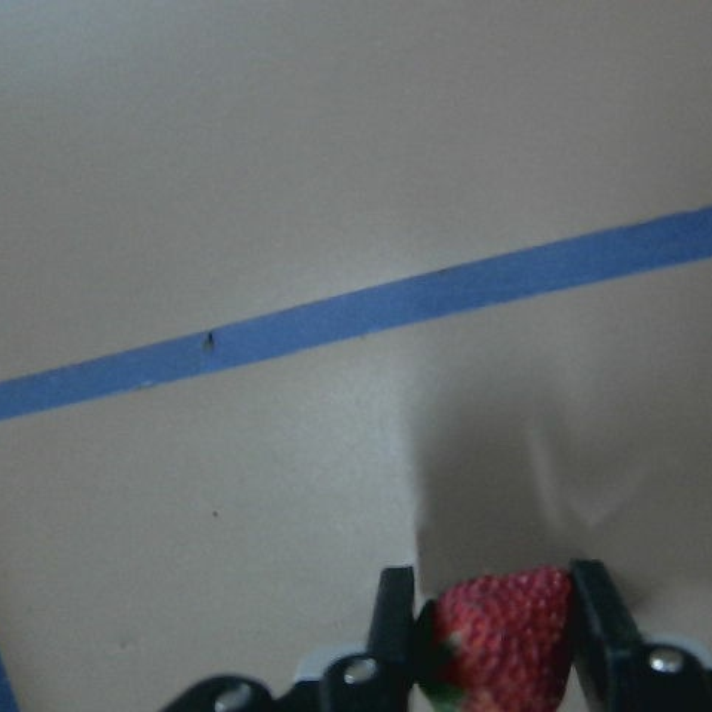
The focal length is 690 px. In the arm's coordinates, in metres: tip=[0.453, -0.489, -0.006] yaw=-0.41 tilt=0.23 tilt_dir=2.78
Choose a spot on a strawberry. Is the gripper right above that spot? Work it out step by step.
Strawberry: pixel (491, 648)
Going straight down, the gripper lands at: (491, 606)
Offset right in the image ≈ 0.005 m
Offset up in the image ≈ 0.006 m (measured in the arm's xy plane; from this camera angle, the point appears below the landing spot)
Image right, in the arm's axes = (cos(yaw), sin(yaw)) = (cos(-0.41), sin(-0.41)) = (0.917, -0.399)
Image up, in the arm's axes = (-sin(yaw), cos(yaw)) = (0.399, 0.917)
Move = offset right * image right + offset up * image up = 0.005 * (0.917, -0.399) + 0.006 * (0.399, 0.917) = (0.007, 0.004) m
Target = tip + move = (0.453, -0.489) + (0.007, 0.004) = (0.460, -0.485) m
Length of the move = sqrt(0.007^2 + 0.004^2) = 0.008 m
Lined up (within 0.02 m)? 0.008 < 0.02, so yes
